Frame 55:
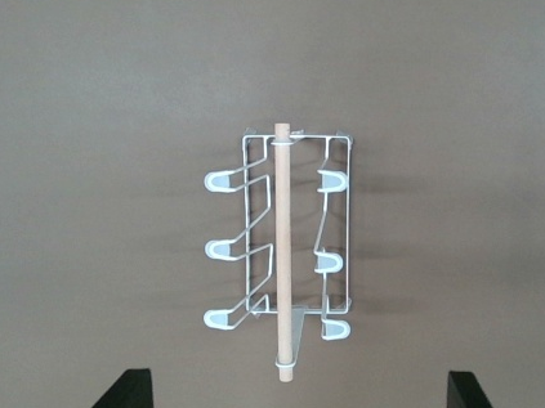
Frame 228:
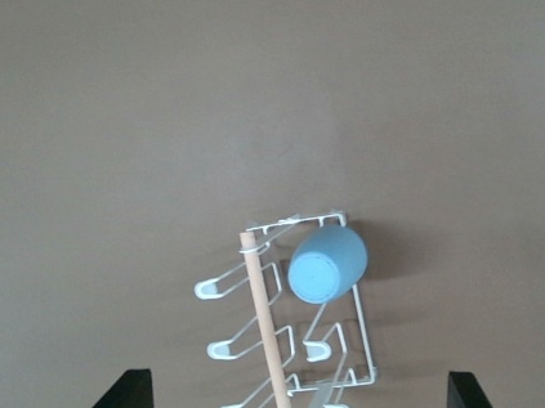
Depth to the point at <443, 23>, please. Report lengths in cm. 56.9cm.
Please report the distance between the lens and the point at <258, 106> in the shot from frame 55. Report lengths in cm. 62.4cm.
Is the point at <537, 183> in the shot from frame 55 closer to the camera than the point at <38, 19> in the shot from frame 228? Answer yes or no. Yes.
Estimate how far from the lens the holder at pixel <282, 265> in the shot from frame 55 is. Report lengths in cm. 46.8cm.
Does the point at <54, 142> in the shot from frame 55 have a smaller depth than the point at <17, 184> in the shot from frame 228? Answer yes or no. Yes.
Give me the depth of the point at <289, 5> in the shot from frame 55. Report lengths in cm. 60.1cm.
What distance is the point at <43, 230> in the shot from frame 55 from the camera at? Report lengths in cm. 68.7cm.
